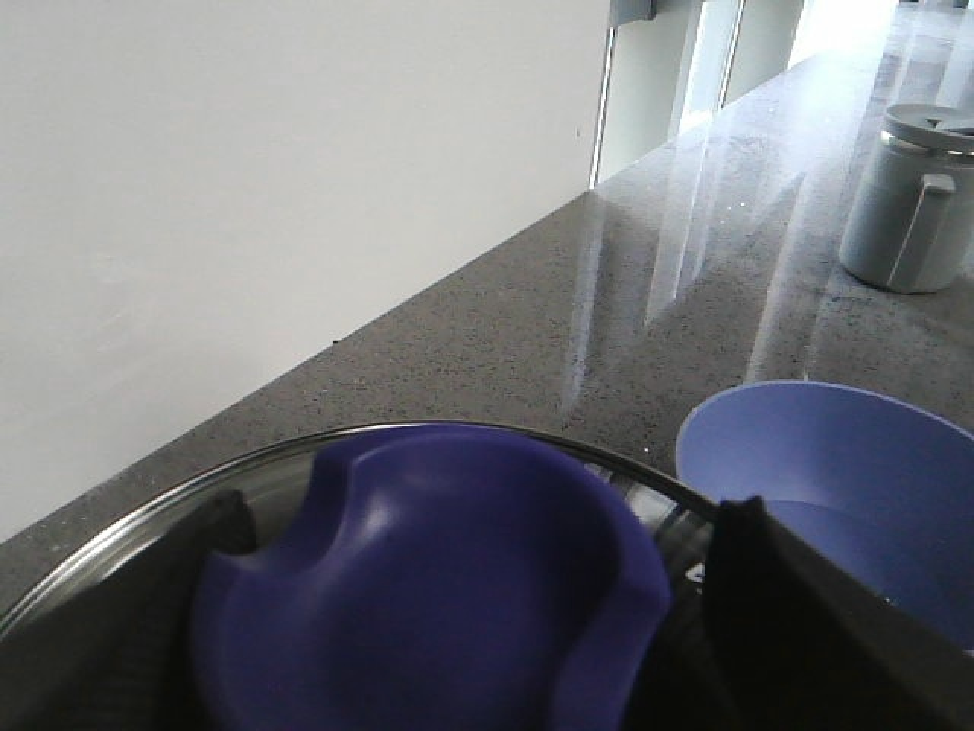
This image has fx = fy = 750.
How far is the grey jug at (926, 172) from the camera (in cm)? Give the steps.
Actual size ~ 14.0 cm
Edge pixels: (890, 290), (947, 109)
Size in the image = sqrt((947 - 890)**2 + (290 - 109)**2) = 190 px
Depth = focal length * actual size / size in the image = 750 * 14.0 / 190 = 55.3 cm
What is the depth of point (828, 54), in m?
1.315
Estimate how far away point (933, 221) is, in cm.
54.0
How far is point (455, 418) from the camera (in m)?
0.433
